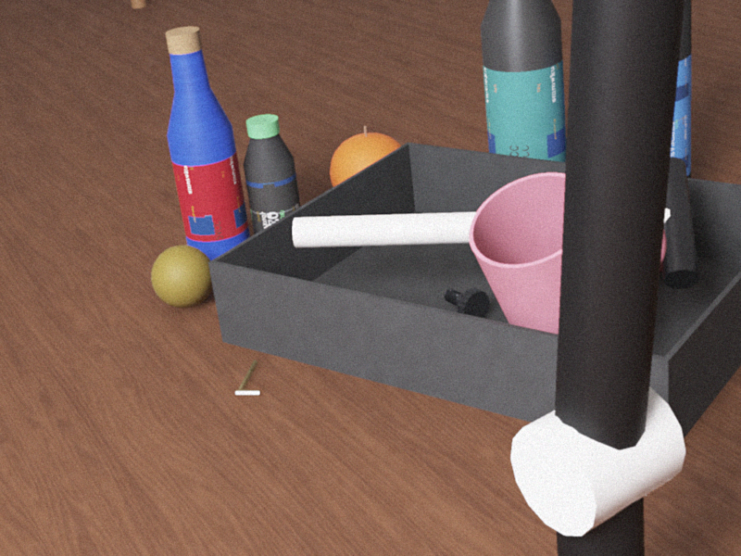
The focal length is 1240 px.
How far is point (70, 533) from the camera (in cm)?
83.1
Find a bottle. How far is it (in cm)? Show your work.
Location: (269, 173)
Edges: (245, 176), (295, 168)
Apparent size = √((295 - 245)² + (176 - 168)²) = 51 px
Real size ≈ 4.7 cm
Distance from the camera = focal length · real size / apparent size = 1240 · 4.7 / 51 = 114.3 cm
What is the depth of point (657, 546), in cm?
75.4
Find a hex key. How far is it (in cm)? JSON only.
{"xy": [245, 382], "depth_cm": 98.3}
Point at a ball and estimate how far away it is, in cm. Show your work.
Location: (182, 276)
Edges: (178, 246), (184, 307)
Apparent size = √((184 - 178)² + (307 - 246)²) = 61 px
Real size ≈ 5.4 cm
Distance from the camera = focal length · real size / apparent size = 1240 · 5.4 / 61 = 109.8 cm
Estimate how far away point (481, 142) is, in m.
1.437
